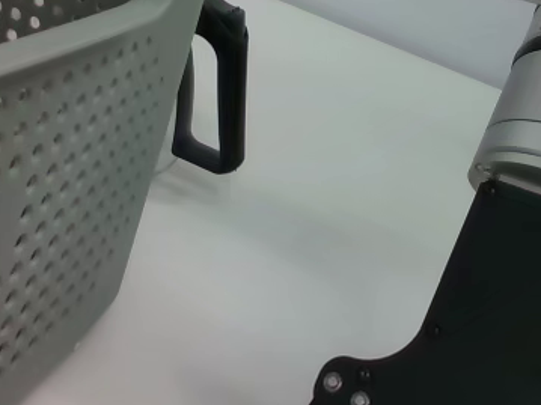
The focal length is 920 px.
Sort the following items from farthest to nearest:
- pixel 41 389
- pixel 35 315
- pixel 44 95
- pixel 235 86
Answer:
pixel 235 86 > pixel 41 389 > pixel 35 315 > pixel 44 95

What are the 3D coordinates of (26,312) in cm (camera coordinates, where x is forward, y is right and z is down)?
(30.9, -7.9, 3.6)

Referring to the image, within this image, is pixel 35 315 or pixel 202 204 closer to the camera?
pixel 35 315

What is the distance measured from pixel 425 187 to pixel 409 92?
187 millimetres

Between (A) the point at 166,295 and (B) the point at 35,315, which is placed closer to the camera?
(B) the point at 35,315

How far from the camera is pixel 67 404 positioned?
35.7cm

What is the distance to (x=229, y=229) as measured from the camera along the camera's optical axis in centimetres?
50.4

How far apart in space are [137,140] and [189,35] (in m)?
0.046

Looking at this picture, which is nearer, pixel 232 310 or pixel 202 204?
pixel 232 310

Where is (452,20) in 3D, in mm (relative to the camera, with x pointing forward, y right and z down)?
(878, 177, -178)

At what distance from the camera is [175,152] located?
51.5 centimetres

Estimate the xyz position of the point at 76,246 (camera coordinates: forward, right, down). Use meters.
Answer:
(0.327, -0.067, 0.015)

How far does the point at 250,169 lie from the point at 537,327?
0.338 meters

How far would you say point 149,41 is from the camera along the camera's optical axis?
313 mm

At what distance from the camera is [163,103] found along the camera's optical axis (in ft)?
1.166

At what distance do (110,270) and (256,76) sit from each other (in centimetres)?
37.0

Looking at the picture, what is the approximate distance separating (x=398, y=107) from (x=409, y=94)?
4.4 cm

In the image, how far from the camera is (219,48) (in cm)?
47.6

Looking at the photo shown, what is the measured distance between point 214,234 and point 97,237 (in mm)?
154

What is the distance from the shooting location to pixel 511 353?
250mm

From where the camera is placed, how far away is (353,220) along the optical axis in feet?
1.812

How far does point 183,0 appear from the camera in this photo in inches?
12.80

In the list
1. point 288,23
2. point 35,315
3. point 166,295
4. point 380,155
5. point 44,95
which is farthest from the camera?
point 288,23
